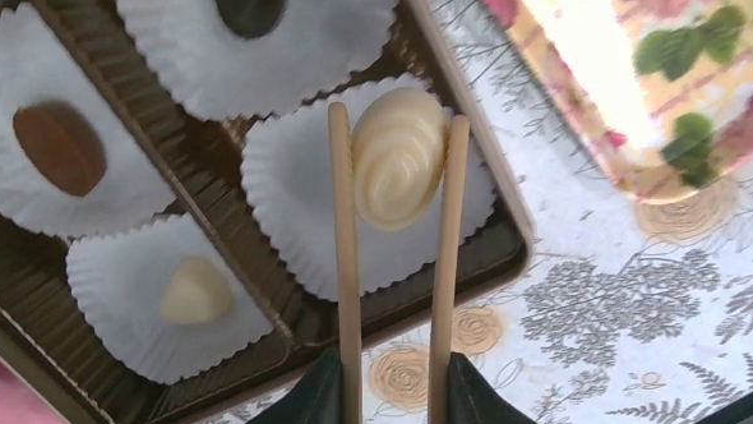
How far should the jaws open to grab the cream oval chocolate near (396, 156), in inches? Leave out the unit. 0.9
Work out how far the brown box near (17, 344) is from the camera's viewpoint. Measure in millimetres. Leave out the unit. 212
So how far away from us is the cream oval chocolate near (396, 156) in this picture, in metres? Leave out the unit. 0.138
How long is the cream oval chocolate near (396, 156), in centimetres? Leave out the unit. 3.6
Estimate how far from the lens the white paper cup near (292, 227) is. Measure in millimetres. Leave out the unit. 222
